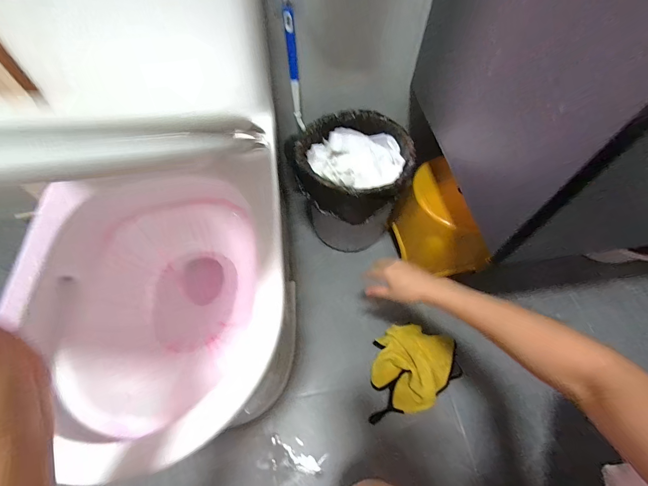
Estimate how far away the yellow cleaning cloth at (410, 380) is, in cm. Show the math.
Endpoints: (412, 323), (412, 413)
Real span ≈ 20.0 cm
Span in pixels = 413 - 323 = 90 px
Focal length ≈ 300 px
Depth = focal length · real span / span in pixels = 300 · 20.0 / 90 = 66.7 cm
